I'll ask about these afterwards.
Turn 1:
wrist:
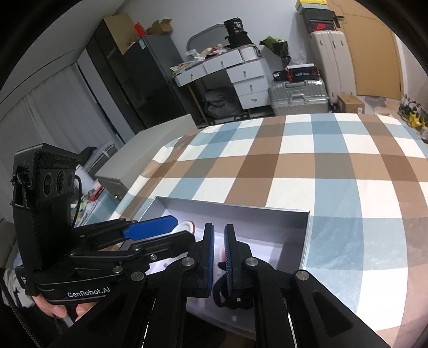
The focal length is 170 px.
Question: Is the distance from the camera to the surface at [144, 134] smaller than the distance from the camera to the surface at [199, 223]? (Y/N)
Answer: N

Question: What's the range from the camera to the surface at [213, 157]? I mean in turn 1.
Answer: Relative to the camera, the surface at [213, 157] sits at a depth of 35.0 centimetres.

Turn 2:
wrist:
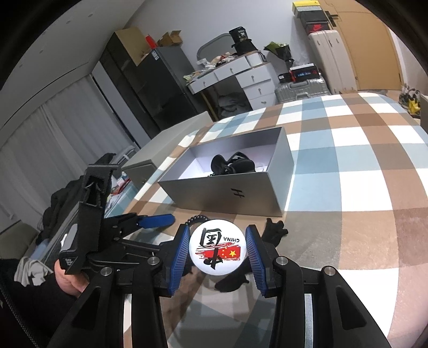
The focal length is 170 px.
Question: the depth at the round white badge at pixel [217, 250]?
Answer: The estimated depth of the round white badge at pixel [217, 250] from the camera is 10.7 centimetres.

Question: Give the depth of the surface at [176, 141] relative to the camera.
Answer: Looking through the camera, the surface at [176, 141] is about 56.9 centimetres away.

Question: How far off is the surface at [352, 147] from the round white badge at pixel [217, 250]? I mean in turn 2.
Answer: The round white badge at pixel [217, 250] and the surface at [352, 147] sit about 23.7 centimetres from each other.

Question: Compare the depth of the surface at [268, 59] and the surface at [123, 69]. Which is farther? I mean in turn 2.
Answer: Seen from the camera, of the surface at [268, 59] and the surface at [123, 69] the further one is the surface at [123, 69].

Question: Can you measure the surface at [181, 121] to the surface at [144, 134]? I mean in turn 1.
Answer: A straight line from the surface at [181, 121] to the surface at [144, 134] would be 25.1 centimetres long.

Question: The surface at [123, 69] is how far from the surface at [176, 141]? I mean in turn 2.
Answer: The distance from the surface at [176, 141] to the surface at [123, 69] is 247.0 centimetres.

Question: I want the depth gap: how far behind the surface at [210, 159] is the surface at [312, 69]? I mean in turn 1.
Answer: The surface at [312, 69] sits deeper in the scene than the surface at [210, 159], by 45.5 centimetres.

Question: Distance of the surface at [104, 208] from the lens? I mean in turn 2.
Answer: Looking through the camera, the surface at [104, 208] is about 12.1 centimetres away.

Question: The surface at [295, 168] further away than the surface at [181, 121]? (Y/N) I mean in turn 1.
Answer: N

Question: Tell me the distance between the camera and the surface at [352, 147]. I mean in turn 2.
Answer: The estimated depth of the surface at [352, 147] from the camera is 18.1 centimetres.

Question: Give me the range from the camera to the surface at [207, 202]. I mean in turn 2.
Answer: The range from the camera to the surface at [207, 202] is 21.9 centimetres.

